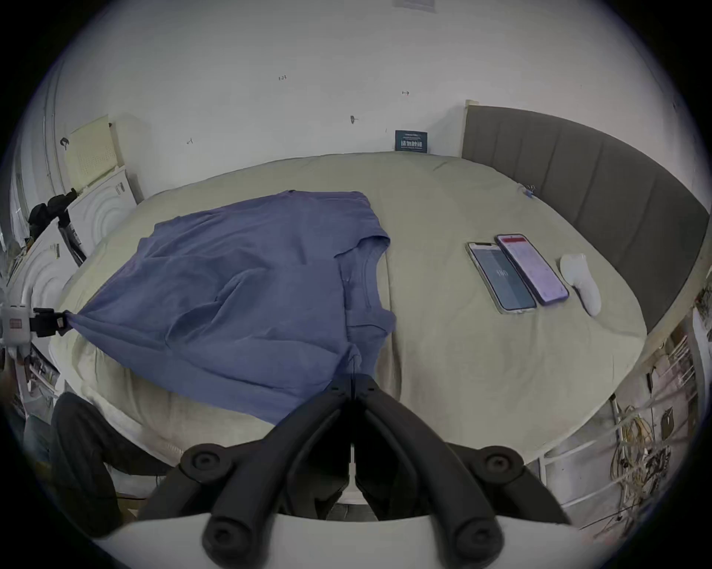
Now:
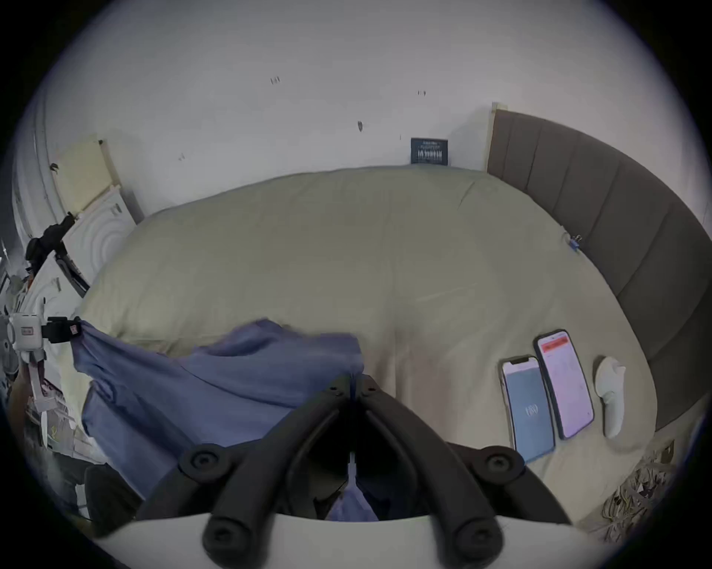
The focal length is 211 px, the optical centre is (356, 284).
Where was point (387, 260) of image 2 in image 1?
[374, 194]
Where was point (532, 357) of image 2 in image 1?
[494, 244]
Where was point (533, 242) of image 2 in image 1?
[492, 190]
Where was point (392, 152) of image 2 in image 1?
[378, 141]
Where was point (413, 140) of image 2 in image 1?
[397, 132]
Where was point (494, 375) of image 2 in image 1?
[463, 250]
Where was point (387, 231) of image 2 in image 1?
[373, 182]
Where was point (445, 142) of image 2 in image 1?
[425, 134]
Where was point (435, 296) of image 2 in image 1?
[411, 210]
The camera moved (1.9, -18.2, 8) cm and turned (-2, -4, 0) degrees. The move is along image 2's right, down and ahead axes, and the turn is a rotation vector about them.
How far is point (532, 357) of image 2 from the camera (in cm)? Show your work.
In image 1: (494, 244)
Lens distortion: too large to triangulate
Depth by eye ≈ 21.5 cm
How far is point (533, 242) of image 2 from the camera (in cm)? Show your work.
In image 1: (492, 190)
Lens distortion: too large to triangulate
Depth by eye ≈ 35.1 cm
